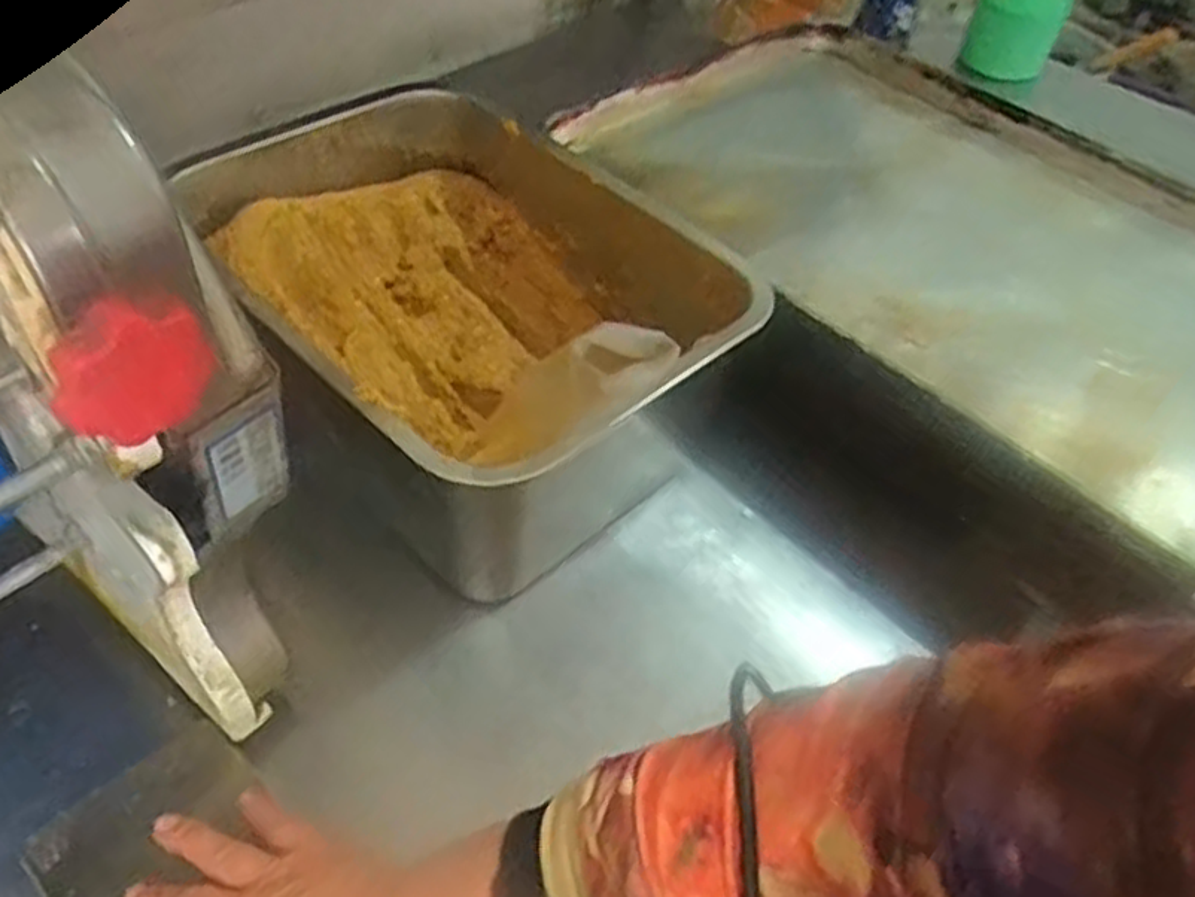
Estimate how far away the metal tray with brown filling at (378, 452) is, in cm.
64.1
